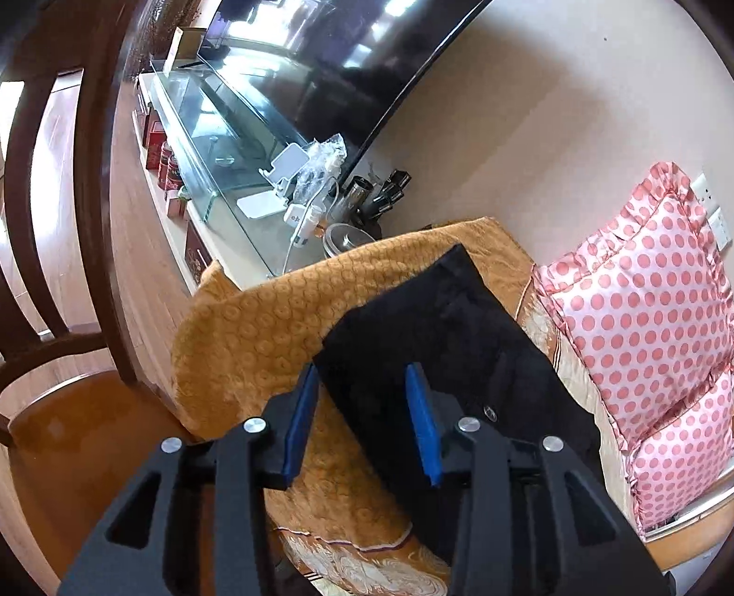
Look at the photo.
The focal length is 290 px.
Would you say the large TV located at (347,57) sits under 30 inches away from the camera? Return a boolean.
True
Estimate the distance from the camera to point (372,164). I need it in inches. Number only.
28.6
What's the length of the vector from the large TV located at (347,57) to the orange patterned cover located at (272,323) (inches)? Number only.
26.4
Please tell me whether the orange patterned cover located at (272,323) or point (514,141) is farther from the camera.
point (514,141)
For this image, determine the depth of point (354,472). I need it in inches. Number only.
5.1
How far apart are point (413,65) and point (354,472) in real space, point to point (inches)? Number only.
24.7
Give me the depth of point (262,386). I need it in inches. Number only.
5.3
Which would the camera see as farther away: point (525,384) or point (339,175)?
point (339,175)
